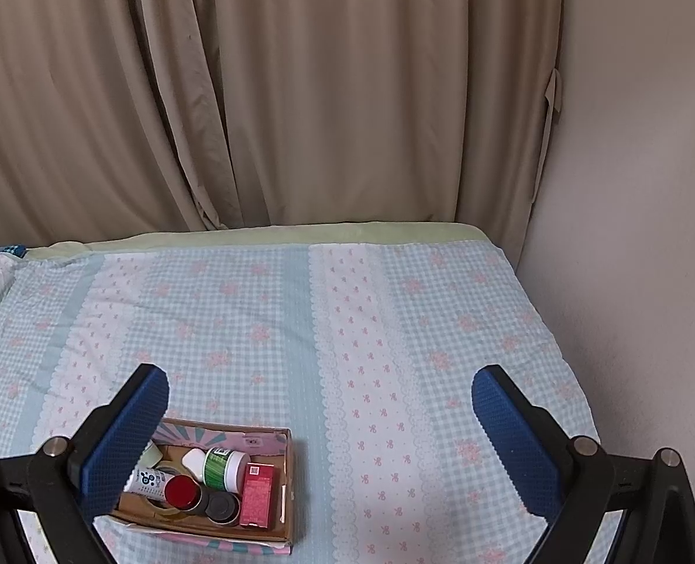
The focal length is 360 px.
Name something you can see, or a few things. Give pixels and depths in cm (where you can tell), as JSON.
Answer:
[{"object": "cardboard box", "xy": [285, 501], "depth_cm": 39.2}, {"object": "green-labelled jar", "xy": [224, 467], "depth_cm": 43.6}, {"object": "red lid", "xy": [183, 491], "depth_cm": 38.7}, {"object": "red carton", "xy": [258, 495], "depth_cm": 43.1}, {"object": "wall", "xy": [668, 218]}, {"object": "black lid", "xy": [221, 507], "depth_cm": 40.8}]

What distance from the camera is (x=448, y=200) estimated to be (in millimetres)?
979

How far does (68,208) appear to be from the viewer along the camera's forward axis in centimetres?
86.8

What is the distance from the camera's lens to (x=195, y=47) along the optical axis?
662 millimetres

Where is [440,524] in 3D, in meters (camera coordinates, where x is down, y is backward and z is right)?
(0.357, -0.431, 0.145)

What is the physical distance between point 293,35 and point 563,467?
84.8cm

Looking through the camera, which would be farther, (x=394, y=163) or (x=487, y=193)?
(x=487, y=193)

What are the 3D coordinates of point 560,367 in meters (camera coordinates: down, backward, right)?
(0.176, -0.626, 0.435)

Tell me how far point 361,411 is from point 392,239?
0.47 meters

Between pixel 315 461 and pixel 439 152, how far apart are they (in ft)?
2.55

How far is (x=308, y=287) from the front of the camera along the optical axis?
2.582 ft

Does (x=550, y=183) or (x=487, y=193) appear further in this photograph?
(x=487, y=193)

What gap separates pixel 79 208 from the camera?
884 millimetres

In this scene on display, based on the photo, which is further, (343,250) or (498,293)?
(343,250)

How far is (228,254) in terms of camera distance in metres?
0.85

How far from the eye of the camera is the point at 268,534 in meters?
0.40

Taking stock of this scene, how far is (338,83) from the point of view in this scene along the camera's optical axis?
746 mm

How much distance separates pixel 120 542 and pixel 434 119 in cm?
109.4
